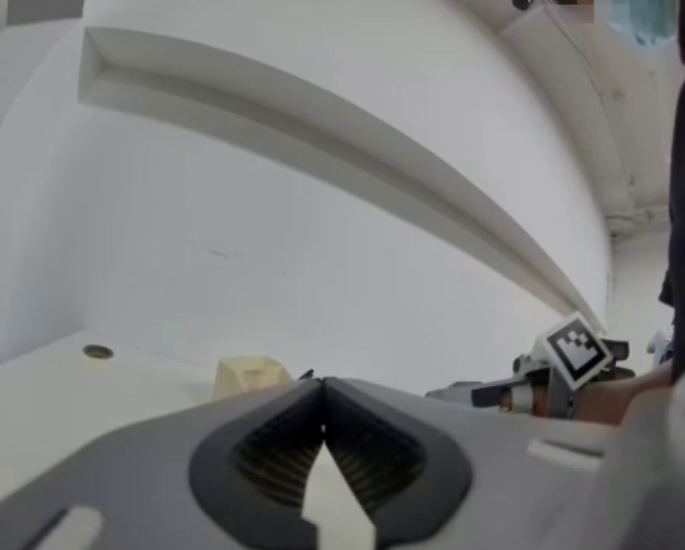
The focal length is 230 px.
What's the depth of the surface at <246, 340> in this frame? Answer in a sentence.
Answer:
From where the picture was taken, the surface at <246, 340> is about 55.6 centimeters away.
Depth comparison between the surface at <395, 414> and the surface at <350, 286>: which is farther? Answer in a sentence.
Answer:
For the surface at <395, 414> versus the surface at <350, 286>, the deeper object is the surface at <350, 286>.
Work out how far the surface at <287, 110> is from the camera's viewpoint. Tell me briefly.
Answer:
The depth of the surface at <287, 110> is 56.5 centimeters.
Need the farther of the surface at <344, 84> and the surface at <429, 254> from the camera. Answer in a sentence.
Answer:
As for the surface at <344, 84> and the surface at <429, 254>, the farther away is the surface at <429, 254>.
How far are the surface at <287, 110> and the surface at <449, 237> from each other? Answer in a sentence.
Answer:
From the surface at <287, 110> to the surface at <449, 237> it is 71.0 centimeters.
Could you estimate how far the surface at <449, 237> is from the camera? Answer in a sentence.
Answer:
Along the camera's viewing axis, the surface at <449, 237> is 85.9 centimeters out.
